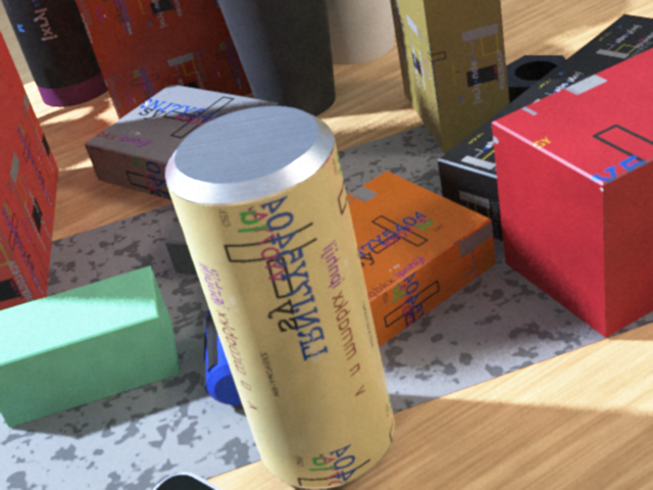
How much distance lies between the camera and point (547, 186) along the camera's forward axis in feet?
1.20

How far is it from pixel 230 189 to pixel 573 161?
14.6 cm

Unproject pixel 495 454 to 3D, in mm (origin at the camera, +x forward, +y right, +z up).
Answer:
(339, 62, -77)

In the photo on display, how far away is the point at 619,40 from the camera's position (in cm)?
50.0

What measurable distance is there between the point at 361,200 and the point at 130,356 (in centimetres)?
13.0

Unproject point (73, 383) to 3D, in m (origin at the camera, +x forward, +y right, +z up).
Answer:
(0.394, -0.107, -0.059)

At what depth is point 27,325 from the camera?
0.40 meters

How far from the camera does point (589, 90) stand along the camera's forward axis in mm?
386

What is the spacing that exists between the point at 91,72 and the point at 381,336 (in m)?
0.36

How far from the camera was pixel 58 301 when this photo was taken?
0.41m

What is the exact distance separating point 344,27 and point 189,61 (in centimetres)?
10.4

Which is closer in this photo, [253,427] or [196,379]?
[253,427]

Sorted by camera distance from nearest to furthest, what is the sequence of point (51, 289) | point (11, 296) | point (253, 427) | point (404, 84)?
point (253, 427)
point (11, 296)
point (51, 289)
point (404, 84)

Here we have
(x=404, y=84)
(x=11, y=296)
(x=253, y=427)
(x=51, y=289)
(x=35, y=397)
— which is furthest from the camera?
(x=404, y=84)

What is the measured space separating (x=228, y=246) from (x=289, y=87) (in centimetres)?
30.1

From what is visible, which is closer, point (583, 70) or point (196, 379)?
point (196, 379)

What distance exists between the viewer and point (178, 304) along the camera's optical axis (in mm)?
447

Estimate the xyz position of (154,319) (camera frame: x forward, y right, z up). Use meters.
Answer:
(0.387, -0.072, -0.031)

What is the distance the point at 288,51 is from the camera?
21.40 inches

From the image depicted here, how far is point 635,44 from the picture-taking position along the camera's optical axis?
1.617 feet

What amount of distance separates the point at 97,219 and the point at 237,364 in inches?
9.57

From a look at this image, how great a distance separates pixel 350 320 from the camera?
302 millimetres
